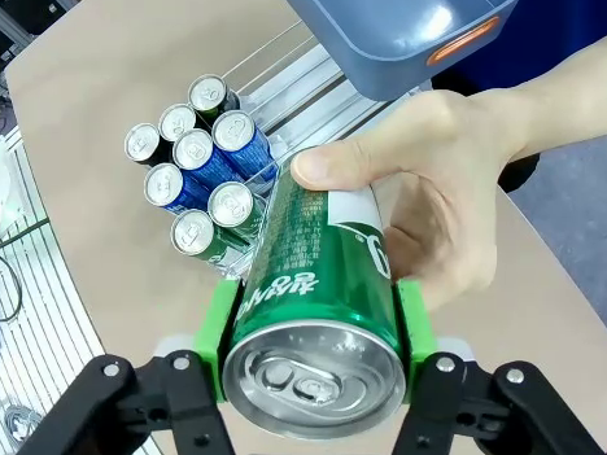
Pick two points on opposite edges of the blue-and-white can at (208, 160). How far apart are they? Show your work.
True size: about 4.2 cm
Opposite edges: (191, 174), (219, 152)
Size in pixels = sqrt((219 - 191)^2 + (174 - 152)^2) = 36 px
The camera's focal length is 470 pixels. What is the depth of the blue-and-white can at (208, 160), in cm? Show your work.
Depth = focal length * true size / size in pixels = 470 * 4.2 / 36 = 54.8 cm
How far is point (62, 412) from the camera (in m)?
0.089
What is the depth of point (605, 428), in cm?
46.9
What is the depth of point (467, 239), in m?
0.214
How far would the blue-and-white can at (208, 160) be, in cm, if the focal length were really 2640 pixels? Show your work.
Depth = focal length * true size / size in pixels = 2640 * 4.2 / 36 = 308.0 cm
